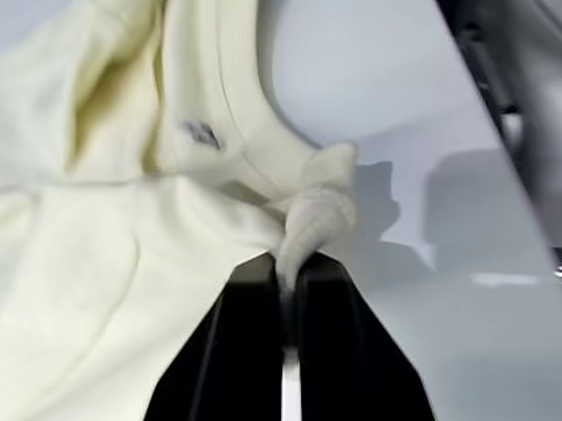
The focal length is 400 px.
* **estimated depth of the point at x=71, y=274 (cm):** 15.3
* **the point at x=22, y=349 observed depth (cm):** 15.2
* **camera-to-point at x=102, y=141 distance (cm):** 19.1
